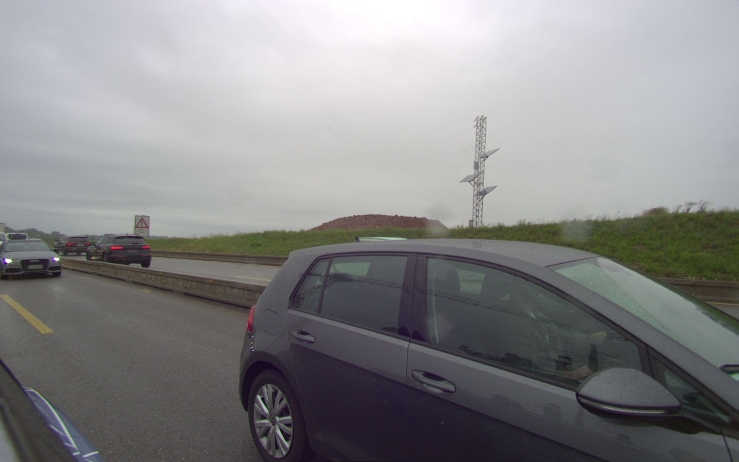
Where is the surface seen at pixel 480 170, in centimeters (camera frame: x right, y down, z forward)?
(1039, -509, 3409)

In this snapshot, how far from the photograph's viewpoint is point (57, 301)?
9.13 m

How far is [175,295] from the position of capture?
9906mm

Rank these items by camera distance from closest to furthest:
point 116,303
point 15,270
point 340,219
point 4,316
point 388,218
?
point 4,316, point 116,303, point 15,270, point 388,218, point 340,219

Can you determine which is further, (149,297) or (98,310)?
(149,297)

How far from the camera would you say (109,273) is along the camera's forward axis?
566 inches

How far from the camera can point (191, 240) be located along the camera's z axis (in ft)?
157

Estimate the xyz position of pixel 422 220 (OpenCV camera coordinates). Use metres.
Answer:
(6.78, -1.04, 44.49)

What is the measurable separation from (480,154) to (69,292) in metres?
30.9

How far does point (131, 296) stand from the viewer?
9692mm

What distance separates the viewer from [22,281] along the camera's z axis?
45.2 ft

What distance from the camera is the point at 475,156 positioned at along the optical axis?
34214mm

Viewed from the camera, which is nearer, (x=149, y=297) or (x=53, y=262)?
(x=149, y=297)

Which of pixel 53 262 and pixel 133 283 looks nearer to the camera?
pixel 133 283

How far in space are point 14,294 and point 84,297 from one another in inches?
103

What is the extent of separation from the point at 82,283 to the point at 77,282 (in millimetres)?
430

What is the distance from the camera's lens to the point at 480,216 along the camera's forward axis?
33.6 metres

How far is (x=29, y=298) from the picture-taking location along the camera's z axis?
9385 mm

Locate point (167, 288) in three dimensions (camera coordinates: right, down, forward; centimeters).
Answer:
(-540, 158, 1056)

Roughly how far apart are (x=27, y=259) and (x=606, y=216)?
24692 millimetres

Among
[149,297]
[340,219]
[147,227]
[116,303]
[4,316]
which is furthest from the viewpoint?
[340,219]

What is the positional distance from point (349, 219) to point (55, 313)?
39432mm

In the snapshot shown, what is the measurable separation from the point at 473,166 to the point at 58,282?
30166 millimetres
